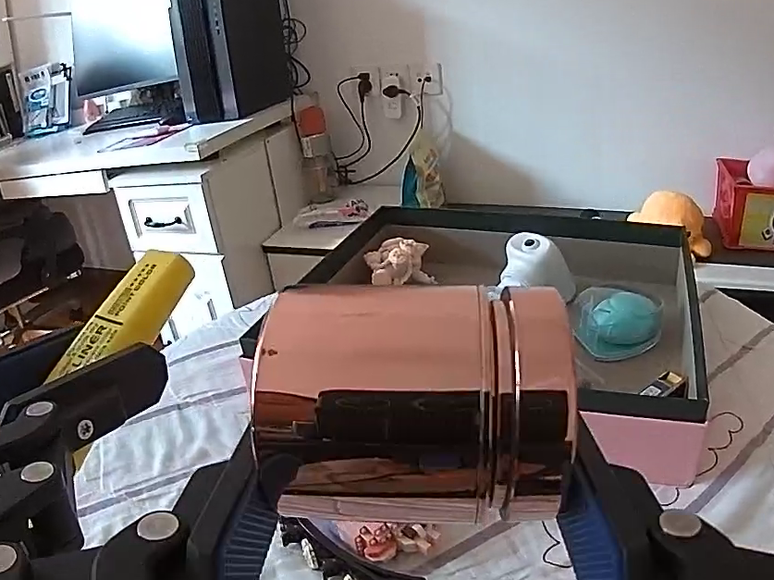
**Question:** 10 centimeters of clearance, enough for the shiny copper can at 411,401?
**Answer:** Yes

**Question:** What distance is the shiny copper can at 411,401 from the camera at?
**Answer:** Roughly 9.1 centimeters

